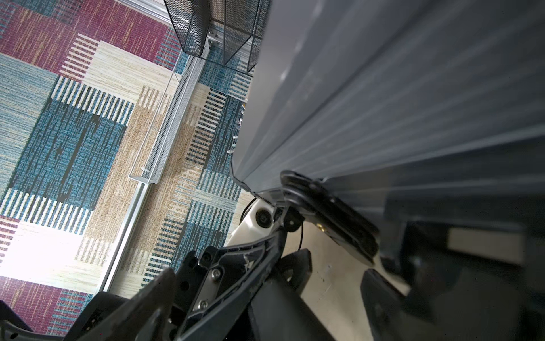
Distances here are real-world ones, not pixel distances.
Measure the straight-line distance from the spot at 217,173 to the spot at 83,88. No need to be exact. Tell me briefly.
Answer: Close to 466 mm.
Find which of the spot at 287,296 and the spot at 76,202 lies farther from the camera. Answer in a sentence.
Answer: The spot at 76,202 is more distant.
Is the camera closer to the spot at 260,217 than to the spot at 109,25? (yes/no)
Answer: yes
